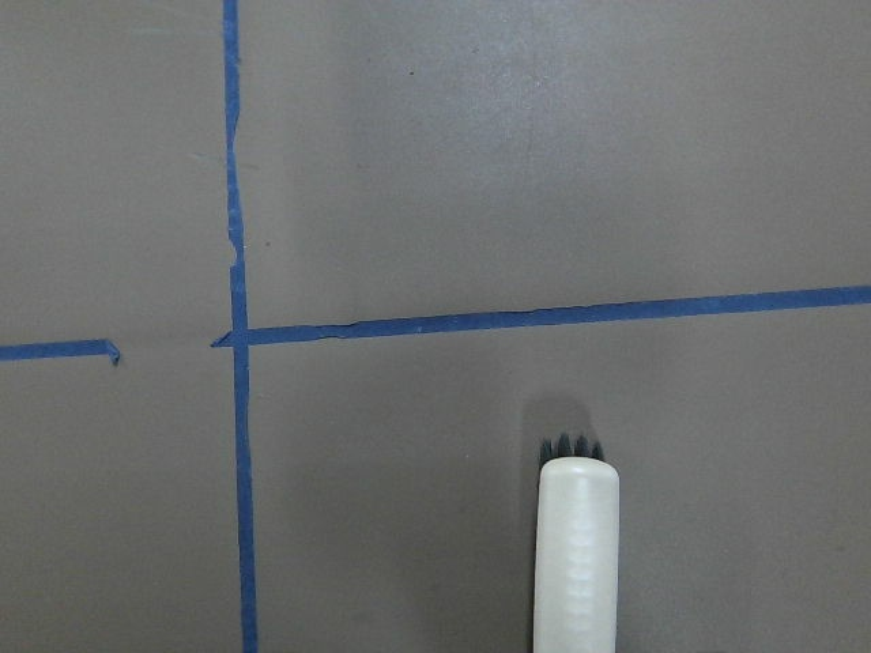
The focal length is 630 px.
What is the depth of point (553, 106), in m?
0.38
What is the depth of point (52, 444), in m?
0.40
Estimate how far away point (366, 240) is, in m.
0.39
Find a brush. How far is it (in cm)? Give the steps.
Position in the image: (579, 486)
Opposite edges: (537, 543), (617, 545)
Span in pixels = sqrt((617 - 537)^2 + (545 - 543)^2) = 80 px
Physical span ≈ 3.9 cm
Depth = focal length * physical span / span in pixels = 630 * 3.9 / 80 = 30.7 cm
